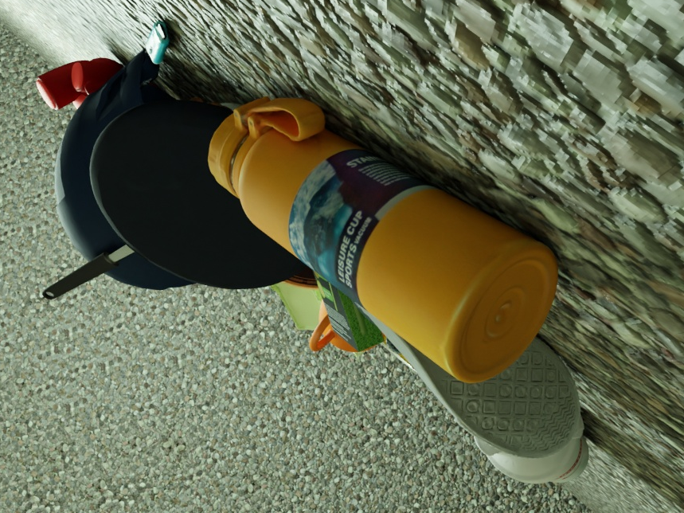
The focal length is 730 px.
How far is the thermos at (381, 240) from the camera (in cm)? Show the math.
Edges: (233, 110), (534, 337)
Physical size parallel to the image plane ~ 21.5 cm
Size in the image = sqrt((534 - 233)**2 + (337 - 110)**2) = 377 px
Depth = focal length * physical size / size in the image = 730 * 21.5 / 377 = 41.6 cm
